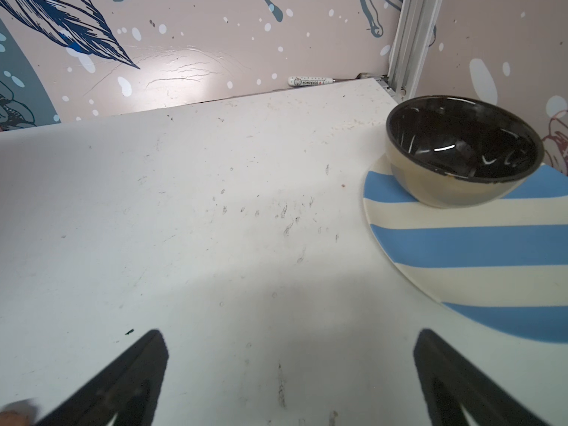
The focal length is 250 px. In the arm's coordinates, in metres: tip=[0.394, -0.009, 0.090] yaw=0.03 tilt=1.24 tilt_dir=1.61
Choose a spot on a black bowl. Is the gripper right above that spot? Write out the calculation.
Black bowl: at (464, 145)
Spot straight below the gripper: (292, 389)
Error right in the picture ≈ 0.159 m
Error up in the picture ≈ 0.166 m
Picture right, in the arm's axes = (cos(yaw), sin(yaw)) = (cos(0.03), sin(0.03)) = (1.000, 0.030)
Picture up, in the arm's axes = (-sin(yaw), cos(yaw)) = (-0.030, 1.000)
Move = error right × picture right + error up × picture up = 0.159 × (1.000, 0.030) + 0.166 × (-0.030, 1.000) = (0.154, 0.171) m
New position = tip + move = (0.394, -0.009) + (0.154, 0.171) = (0.548, 0.162) m
Length of the move = √(0.154² + 0.171²) = 0.230 m
Lined up (within 0.02 m)? 0.230 ≥ 0.02, so no
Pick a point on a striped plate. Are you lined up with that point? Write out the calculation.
Striped plate: at (510, 249)
Spot straight below the gripper: (292, 389)
Error right in the picture ≈ 0.175 m
Error up in the picture ≈ 0.085 m
Picture right, in the arm's axes = (cos(yaw), sin(yaw)) = (cos(0.03), sin(0.03)) = (1.000, 0.030)
Picture up, in the arm's axes = (-sin(yaw), cos(yaw)) = (-0.030, 1.000)
Move = error right × picture right + error up × picture up = 0.175 × (1.000, 0.030) + 0.085 × (-0.030, 1.000) = (0.172, 0.090) m
New position = tip + move = (0.394, -0.009) + (0.172, 0.090) = (0.566, 0.081) m
Length of the move = √(0.172² + 0.090²) = 0.194 m
Lined up (within 0.02 m)? 0.194 ≥ 0.02, so no
